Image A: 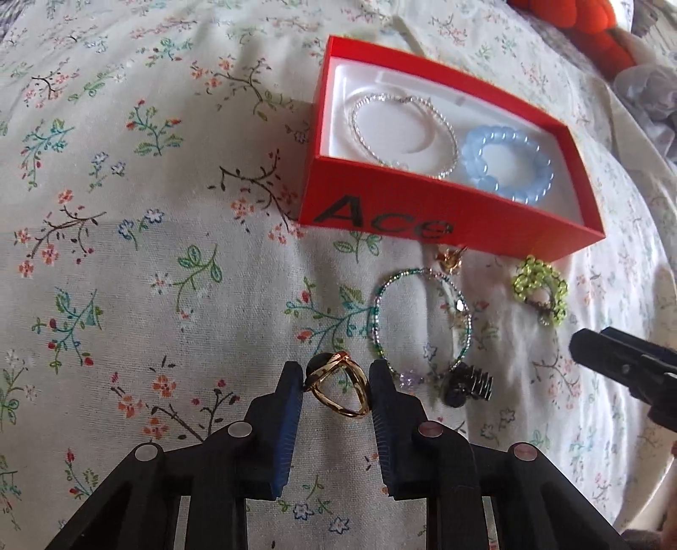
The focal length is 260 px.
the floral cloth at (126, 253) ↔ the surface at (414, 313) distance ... 14.9 cm
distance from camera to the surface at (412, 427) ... 7.7 cm
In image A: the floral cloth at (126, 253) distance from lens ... 12.3 cm
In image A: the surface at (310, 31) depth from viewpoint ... 20.6 cm
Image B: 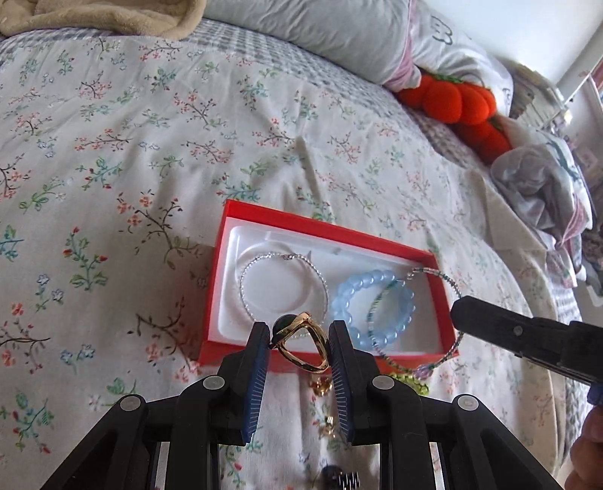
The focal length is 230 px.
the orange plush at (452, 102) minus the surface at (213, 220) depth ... 41.1 cm
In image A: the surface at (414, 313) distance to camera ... 16.1 cm
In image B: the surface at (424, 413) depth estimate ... 6.7 cm
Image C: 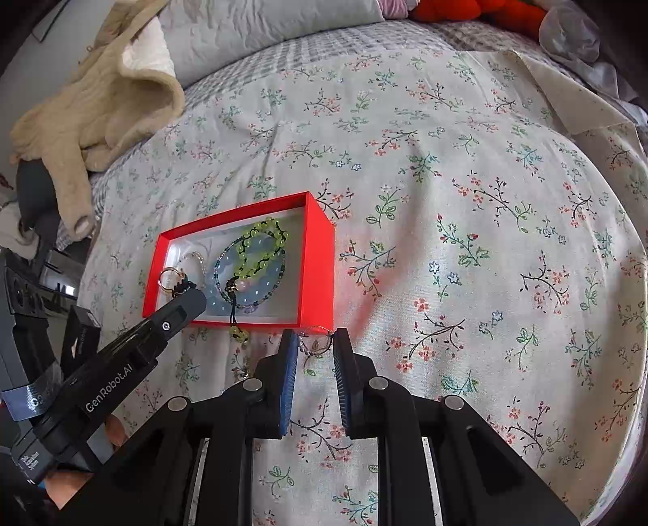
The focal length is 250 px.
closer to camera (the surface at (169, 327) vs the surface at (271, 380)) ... the surface at (271, 380)
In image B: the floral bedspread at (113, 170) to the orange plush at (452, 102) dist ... 83.2 cm
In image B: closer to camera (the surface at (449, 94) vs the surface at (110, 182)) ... the surface at (110, 182)
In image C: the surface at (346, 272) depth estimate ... 20.4 cm
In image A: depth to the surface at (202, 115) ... 15.1 cm
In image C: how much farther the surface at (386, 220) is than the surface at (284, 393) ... 13.1 cm
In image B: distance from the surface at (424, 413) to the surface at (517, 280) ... 53.2 cm
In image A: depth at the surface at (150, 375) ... 11.5 cm
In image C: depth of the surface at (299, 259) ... 17.0 cm
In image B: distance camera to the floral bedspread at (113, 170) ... 19.6 cm
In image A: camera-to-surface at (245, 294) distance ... 13.9 cm
